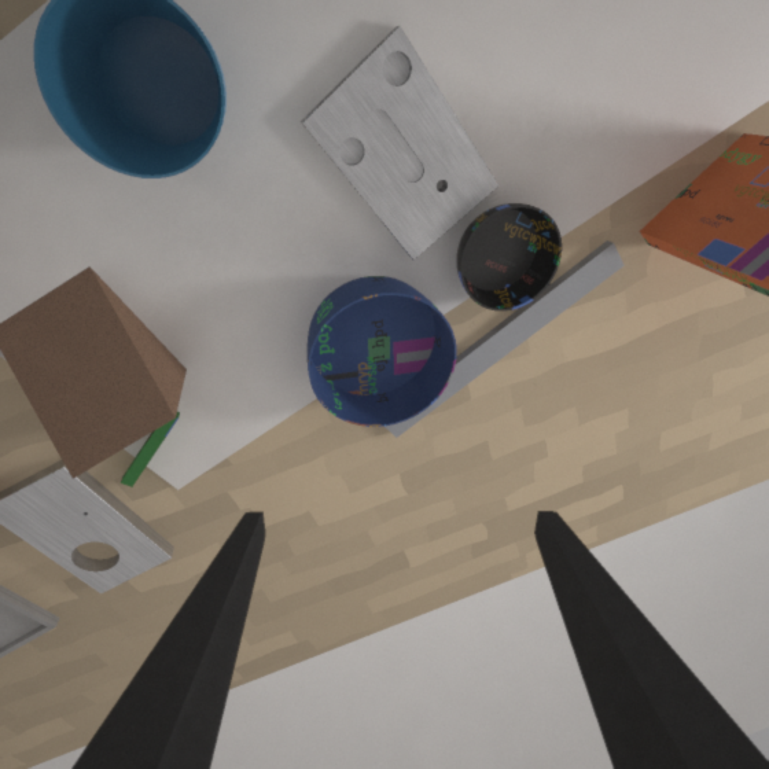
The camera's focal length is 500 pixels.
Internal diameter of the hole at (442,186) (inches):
0.4 in
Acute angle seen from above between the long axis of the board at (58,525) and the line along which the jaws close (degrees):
65°
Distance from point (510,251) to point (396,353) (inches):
5.1 in
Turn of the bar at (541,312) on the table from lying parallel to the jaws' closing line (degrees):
38°
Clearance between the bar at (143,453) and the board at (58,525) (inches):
0.8 in
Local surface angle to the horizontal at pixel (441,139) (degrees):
0°
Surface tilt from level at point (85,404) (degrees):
34°
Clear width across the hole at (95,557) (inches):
1.6 in
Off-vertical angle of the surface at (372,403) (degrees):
6°
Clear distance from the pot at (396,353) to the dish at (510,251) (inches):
1.0 in
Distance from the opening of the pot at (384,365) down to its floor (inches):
1.7 in
